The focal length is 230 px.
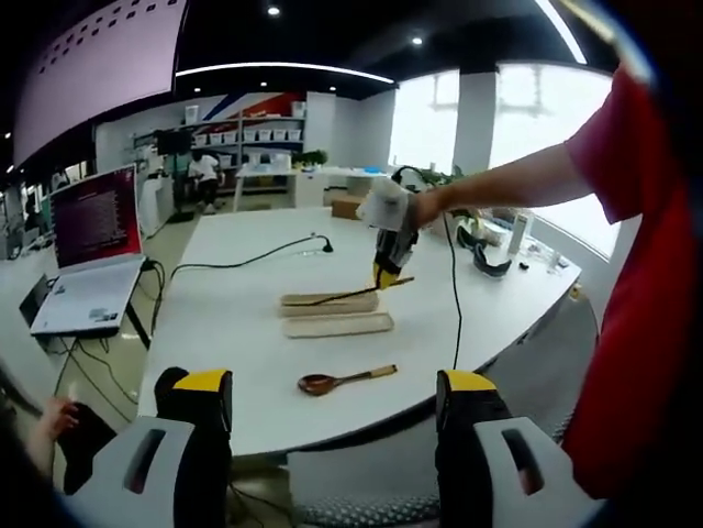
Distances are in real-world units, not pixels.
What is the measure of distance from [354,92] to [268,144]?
271.5cm

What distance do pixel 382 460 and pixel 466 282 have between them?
63.6 centimetres

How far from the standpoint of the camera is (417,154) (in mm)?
3898

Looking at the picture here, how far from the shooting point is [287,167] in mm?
3130

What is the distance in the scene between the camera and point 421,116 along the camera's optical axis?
361.0 cm

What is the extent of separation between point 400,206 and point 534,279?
91.7 centimetres

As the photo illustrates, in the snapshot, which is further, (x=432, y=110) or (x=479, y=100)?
(x=432, y=110)

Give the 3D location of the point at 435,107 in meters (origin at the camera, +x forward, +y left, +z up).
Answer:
(3.217, -1.619, 2.857)

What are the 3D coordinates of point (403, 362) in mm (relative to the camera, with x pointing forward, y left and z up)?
(416, -114, -184)

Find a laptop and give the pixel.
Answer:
[93,237]

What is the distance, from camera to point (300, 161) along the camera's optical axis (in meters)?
3.385

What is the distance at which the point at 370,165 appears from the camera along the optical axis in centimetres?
539.9

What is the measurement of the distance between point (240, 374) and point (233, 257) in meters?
0.467

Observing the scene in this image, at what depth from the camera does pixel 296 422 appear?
0.290 metres

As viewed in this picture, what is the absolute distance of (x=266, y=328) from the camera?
46.4 centimetres

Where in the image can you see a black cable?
[246,260]

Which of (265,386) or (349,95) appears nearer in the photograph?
(265,386)

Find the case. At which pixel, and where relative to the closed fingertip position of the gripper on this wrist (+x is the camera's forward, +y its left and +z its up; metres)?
(334, 323), offset (0.374, 0.021, -0.073)

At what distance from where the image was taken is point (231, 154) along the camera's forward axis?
466.7 centimetres
